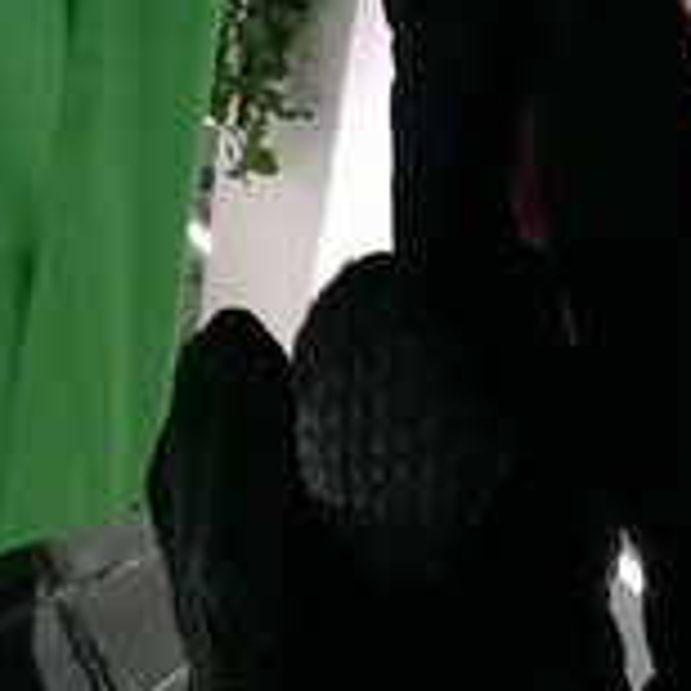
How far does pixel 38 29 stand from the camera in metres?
1.125

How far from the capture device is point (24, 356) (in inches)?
49.54

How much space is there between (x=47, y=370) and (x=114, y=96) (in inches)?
16.02

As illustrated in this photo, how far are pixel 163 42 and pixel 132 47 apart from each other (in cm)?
7.6

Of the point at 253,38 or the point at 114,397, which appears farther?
the point at 253,38

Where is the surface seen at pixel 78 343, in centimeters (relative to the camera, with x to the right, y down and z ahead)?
(-65.9, -0.2, 132.9)

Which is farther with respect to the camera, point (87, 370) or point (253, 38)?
point (253, 38)

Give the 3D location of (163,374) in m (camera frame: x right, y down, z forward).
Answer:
(-0.511, 0.048, 1.496)

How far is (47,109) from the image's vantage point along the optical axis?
46.05 inches

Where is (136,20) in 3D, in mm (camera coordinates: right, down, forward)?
(-484, -428, 1252)

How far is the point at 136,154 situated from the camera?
1.319 meters

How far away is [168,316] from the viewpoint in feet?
4.813

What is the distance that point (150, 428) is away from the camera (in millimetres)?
1503

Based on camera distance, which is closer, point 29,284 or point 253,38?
point 29,284

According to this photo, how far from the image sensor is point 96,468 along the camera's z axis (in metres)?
1.436

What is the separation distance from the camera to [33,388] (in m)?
1.288

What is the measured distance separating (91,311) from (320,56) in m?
1.564

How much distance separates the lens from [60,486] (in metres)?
1.390

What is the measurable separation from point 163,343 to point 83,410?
0.221 m

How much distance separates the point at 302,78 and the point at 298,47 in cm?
9.1

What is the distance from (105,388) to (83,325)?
0.387ft
